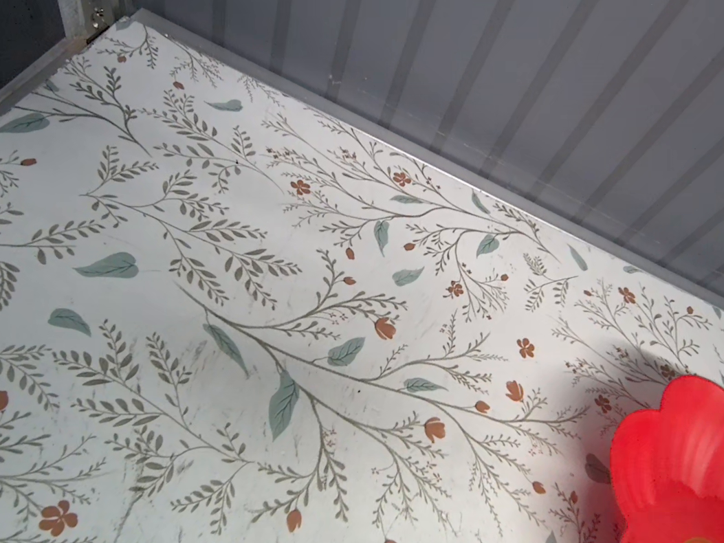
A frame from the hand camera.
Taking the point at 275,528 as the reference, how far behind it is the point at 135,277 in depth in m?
0.058 m
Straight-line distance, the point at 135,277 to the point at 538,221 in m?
0.340 m
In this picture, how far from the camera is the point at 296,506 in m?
0.245 m
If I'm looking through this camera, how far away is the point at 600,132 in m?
0.413 m
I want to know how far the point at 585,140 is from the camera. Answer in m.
0.423 m
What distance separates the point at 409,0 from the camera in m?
0.391 m
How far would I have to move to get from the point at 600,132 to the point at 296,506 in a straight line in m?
0.385 m
